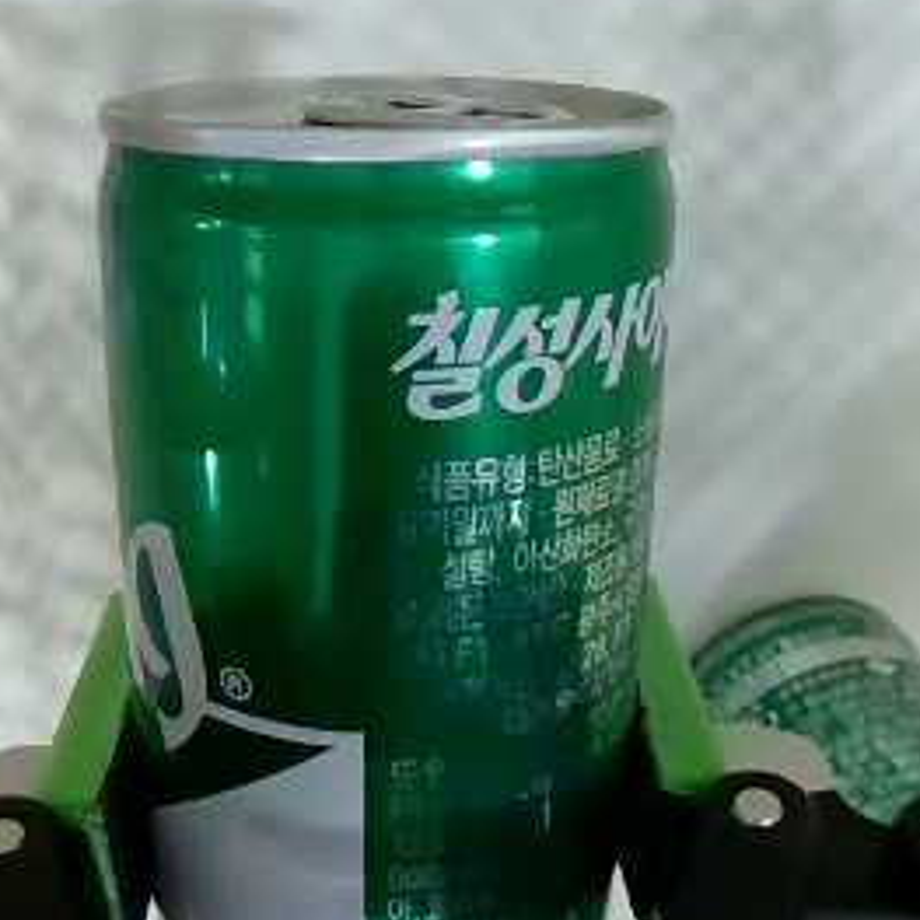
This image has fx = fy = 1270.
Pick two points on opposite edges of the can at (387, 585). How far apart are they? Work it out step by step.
Real span ≈ 4.6 cm
Endpoints: (127, 585), (641, 585)
Span in pixels = 641 - 127 = 514 px
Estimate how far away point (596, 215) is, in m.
0.097
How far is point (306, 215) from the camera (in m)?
0.092
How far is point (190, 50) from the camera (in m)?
0.174
